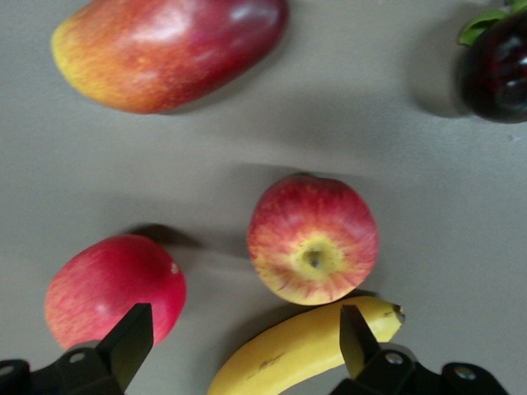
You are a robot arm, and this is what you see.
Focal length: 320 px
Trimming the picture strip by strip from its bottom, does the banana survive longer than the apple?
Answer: no
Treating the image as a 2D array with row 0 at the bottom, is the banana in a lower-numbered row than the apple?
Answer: yes
